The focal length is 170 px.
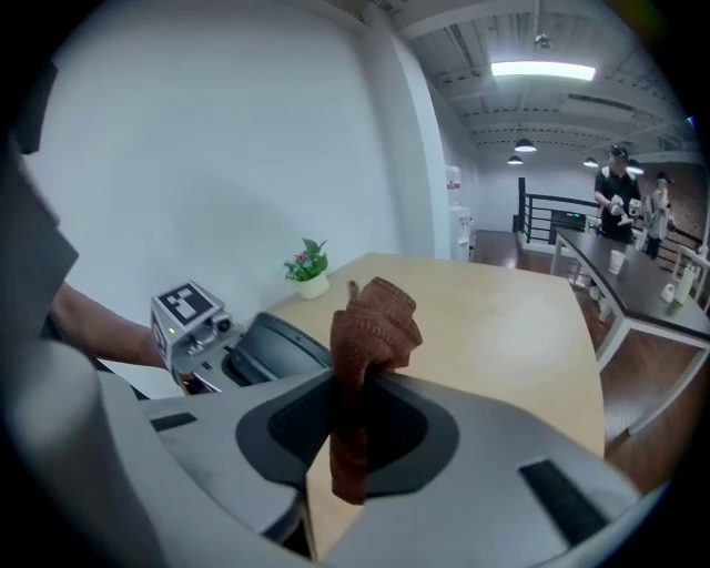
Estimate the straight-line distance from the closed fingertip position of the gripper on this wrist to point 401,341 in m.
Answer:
0.04

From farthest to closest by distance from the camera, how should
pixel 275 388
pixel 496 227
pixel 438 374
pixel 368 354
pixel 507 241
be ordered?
pixel 496 227 > pixel 507 241 > pixel 438 374 > pixel 368 354 > pixel 275 388

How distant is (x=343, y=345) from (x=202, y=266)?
642 mm

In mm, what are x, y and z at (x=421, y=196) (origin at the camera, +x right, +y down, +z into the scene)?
(492, -636, 1115)

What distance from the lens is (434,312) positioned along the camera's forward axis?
0.44 metres

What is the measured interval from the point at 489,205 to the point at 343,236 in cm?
500.0

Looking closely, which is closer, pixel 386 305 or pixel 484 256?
pixel 386 305

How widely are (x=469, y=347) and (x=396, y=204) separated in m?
1.17

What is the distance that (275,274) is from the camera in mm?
660

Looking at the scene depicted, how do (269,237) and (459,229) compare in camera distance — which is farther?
(459,229)

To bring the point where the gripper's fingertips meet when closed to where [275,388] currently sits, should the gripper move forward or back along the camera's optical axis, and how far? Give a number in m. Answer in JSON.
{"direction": "back", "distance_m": 0.038}

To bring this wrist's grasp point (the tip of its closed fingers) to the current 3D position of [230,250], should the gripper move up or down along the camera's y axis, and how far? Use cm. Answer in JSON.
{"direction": "up", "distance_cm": 17.0}

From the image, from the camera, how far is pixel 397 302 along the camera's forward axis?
106 millimetres

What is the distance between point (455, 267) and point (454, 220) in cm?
131.6

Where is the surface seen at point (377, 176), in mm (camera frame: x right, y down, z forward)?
(155, -710, 1011)

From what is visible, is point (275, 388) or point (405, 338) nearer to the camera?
point (275, 388)

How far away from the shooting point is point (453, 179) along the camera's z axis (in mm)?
1468

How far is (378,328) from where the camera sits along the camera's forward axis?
3.90 inches

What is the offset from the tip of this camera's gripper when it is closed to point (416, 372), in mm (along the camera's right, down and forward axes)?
(130, 126, 192)

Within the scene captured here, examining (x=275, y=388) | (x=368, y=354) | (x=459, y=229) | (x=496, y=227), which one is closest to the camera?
(x=275, y=388)

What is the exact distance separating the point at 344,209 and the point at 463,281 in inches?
26.54

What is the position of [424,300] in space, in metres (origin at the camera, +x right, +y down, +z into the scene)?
(0.217, 0.055, 0.496)

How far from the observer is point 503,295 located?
0.41m

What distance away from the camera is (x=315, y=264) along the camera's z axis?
61.6 centimetres

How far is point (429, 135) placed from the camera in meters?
0.98

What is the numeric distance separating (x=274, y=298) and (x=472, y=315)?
0.71 metres

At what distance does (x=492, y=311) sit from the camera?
37.6 centimetres
